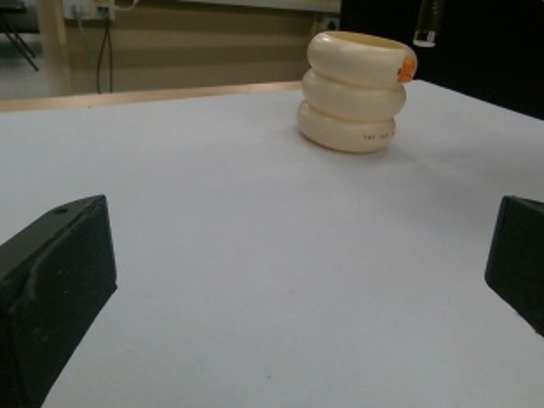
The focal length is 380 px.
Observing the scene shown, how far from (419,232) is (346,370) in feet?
0.45

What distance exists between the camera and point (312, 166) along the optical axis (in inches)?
13.39

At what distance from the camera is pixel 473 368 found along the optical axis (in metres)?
0.18

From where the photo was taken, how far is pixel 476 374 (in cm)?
17.6

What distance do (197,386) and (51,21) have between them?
1.65 metres

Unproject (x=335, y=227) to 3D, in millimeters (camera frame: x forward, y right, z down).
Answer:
(262, 43, 16)

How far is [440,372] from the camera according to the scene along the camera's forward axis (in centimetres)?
17.4

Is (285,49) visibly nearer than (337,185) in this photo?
No

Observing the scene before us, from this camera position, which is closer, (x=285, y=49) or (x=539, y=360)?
(x=539, y=360)

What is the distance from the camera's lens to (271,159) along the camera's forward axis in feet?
1.12

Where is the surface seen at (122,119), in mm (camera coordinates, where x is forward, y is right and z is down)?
(373, -149, -85)

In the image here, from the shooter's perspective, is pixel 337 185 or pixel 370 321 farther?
pixel 337 185

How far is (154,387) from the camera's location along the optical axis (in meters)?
0.15

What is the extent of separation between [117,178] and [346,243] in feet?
0.56

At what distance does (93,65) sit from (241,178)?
1382 mm

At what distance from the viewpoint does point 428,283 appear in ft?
0.74

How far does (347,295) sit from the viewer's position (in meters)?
0.21

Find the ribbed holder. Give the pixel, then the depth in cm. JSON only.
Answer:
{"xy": [353, 91], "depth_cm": 34.3}
